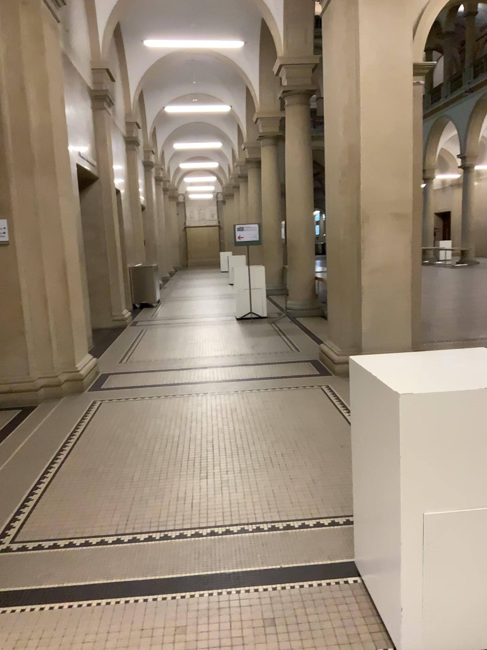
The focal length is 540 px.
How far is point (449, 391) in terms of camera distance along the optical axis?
5.86 ft

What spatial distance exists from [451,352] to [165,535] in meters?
1.71

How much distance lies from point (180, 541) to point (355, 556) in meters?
0.91

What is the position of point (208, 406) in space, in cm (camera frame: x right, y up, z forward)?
(-33, -76, 495)

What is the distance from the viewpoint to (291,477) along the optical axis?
3.45 meters

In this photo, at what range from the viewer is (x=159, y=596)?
92.3 inches

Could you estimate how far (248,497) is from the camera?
319cm

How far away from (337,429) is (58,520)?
2197 mm

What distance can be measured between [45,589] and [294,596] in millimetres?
1112

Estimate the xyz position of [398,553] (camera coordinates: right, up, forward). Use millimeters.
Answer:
(529, -793, 1867)

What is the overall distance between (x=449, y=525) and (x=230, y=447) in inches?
89.9

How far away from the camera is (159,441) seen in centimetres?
414

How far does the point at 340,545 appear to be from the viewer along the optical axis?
2.67 metres

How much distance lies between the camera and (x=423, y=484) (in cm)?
182

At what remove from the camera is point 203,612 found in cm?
223

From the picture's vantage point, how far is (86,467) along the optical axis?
374 cm

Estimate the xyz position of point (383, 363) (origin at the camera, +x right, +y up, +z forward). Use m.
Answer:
(0.56, -0.16, 2.18)
